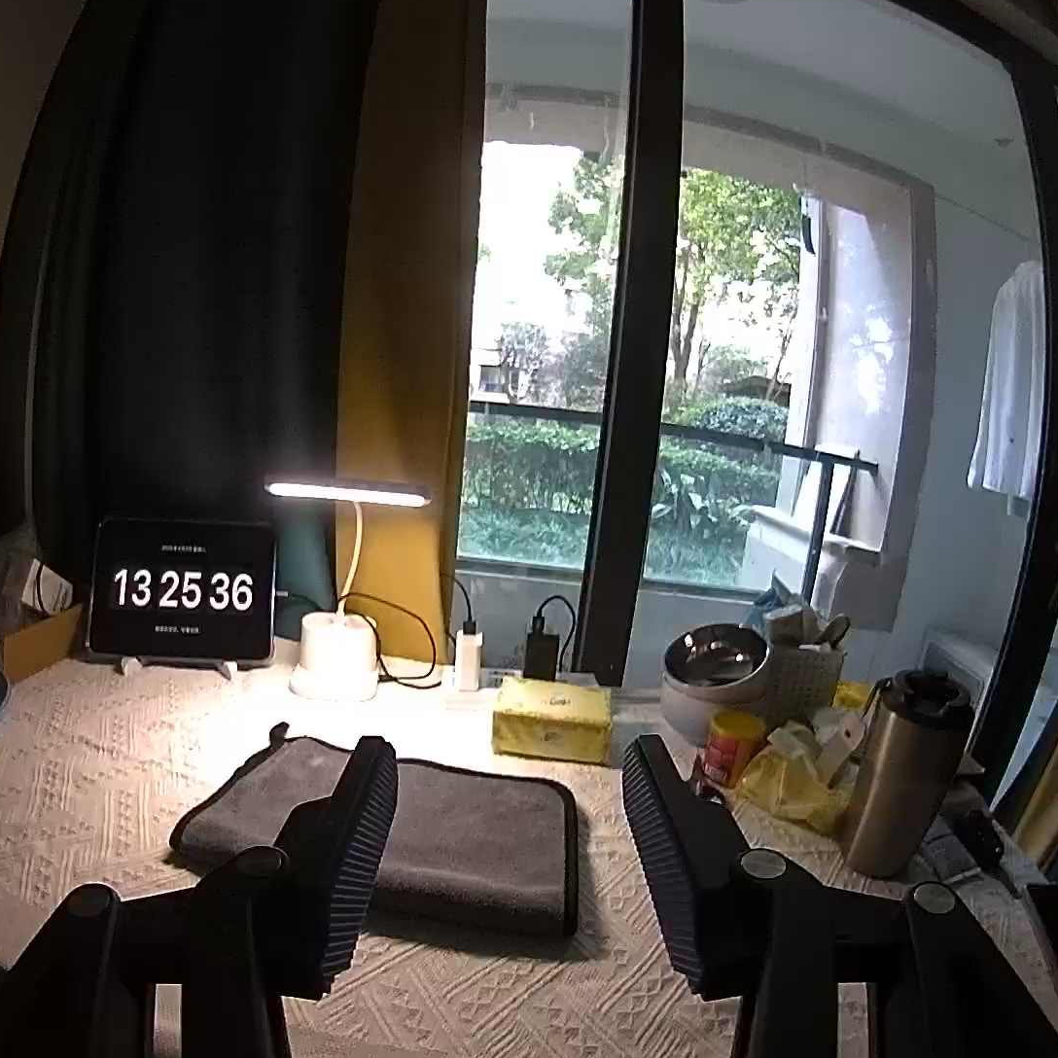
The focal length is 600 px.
Please tell me how long the yellow tissue pack at (x=542, y=721) is. (in centimetres) Number only.
11.8
Could you estimate how far the towel at (x=476, y=848) is from the camera, in centimetres? Number only.
43.7
